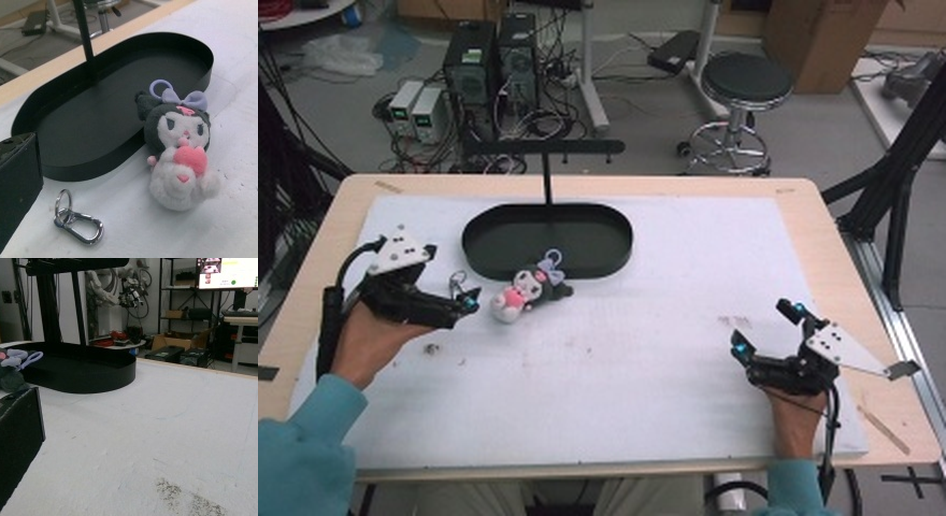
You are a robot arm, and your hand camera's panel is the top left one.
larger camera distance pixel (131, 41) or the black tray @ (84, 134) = pixel (131, 41)
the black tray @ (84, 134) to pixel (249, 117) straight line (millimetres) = 202
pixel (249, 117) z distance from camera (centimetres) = 28.1
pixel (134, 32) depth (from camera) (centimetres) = 45.8
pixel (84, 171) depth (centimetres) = 23.2
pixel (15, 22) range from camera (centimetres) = 220.4
